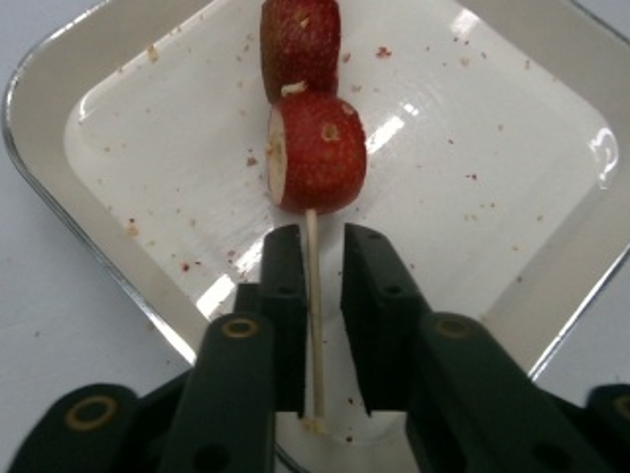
the shallow white tray near [569, 198] depth from viewpoint (cm): 13.5
measured distance the point at [168, 324] to the shallow white tray near [569, 198] (cm): 12.1
depth order the point at [388, 67] vs the point at [327, 274] - farther: point at [388, 67]
the point at [327, 274]–the point at [351, 215] distance (cm): 2.0
relative depth the point at [504, 46] wrt the point at [463, 261] (cm): 2.4
